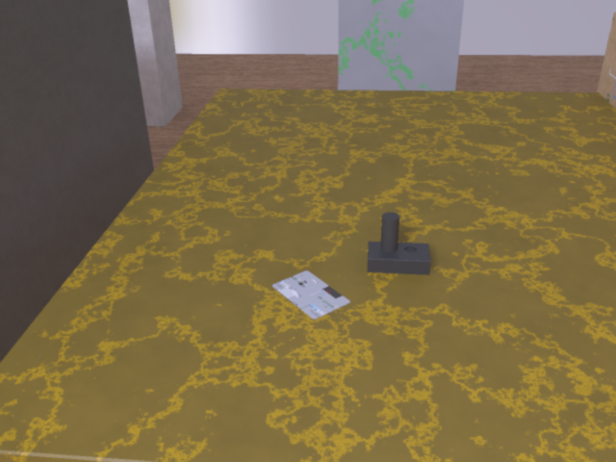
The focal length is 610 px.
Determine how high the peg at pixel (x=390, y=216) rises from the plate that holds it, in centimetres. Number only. 4.6
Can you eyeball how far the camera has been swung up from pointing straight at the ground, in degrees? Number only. 61
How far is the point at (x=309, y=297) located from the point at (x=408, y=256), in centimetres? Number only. 13.8
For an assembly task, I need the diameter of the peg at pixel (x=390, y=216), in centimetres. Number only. 2.2
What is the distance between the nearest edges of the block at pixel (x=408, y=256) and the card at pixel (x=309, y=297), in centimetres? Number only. 5.7
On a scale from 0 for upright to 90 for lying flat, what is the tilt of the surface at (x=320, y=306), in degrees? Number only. 90
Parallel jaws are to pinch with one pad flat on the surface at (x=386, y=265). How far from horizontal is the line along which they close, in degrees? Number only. 1
